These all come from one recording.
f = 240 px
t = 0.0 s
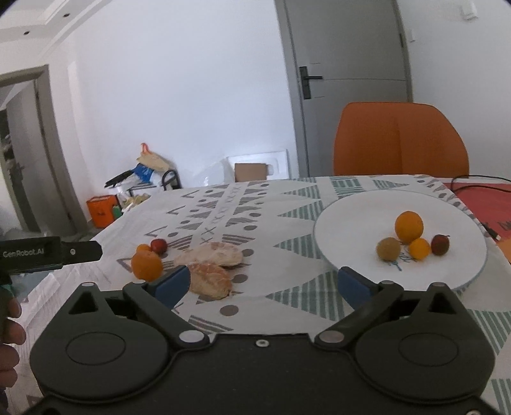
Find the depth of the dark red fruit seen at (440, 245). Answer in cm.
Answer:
21.4
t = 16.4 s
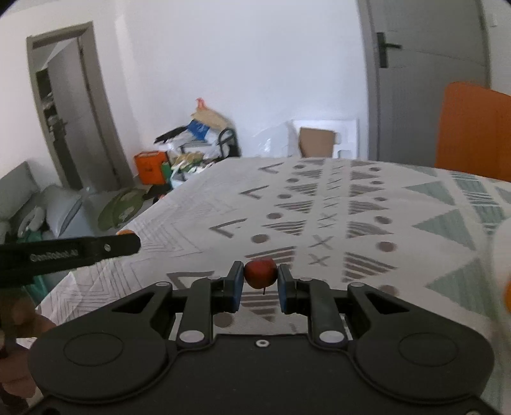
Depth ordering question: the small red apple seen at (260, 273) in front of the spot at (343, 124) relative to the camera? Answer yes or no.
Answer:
Yes.
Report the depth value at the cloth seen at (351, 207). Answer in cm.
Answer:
27.1
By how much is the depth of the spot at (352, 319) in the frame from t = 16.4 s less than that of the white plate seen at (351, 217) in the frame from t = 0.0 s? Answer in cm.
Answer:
21.6
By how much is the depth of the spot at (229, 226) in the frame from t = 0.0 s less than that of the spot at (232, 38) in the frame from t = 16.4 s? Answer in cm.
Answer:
103.6
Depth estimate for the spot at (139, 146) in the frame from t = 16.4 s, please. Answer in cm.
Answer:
234.9
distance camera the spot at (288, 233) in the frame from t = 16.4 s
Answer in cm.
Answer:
24.8
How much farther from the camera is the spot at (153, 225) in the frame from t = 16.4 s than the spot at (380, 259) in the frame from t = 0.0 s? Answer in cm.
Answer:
7.3
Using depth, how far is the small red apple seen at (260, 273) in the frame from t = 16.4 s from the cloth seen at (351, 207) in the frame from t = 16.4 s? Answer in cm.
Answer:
18.6
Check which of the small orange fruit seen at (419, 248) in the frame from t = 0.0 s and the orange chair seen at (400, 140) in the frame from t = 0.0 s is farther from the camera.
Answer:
orange chair
